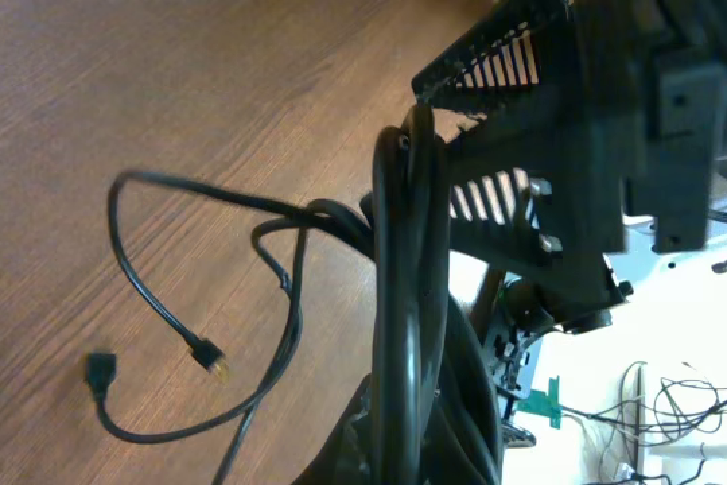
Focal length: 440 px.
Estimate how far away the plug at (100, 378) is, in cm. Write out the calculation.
Actual size ≈ 3.7 cm
Edges: (100, 353), (100, 400)
Apparent size = 400 − 353 = 47 px
Distance = focal length × actual size ÷ apparent size = 440 × 3.7 ÷ 47 = 34.6 cm
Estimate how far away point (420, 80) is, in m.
0.21
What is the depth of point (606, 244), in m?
0.12
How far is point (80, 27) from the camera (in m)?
0.46
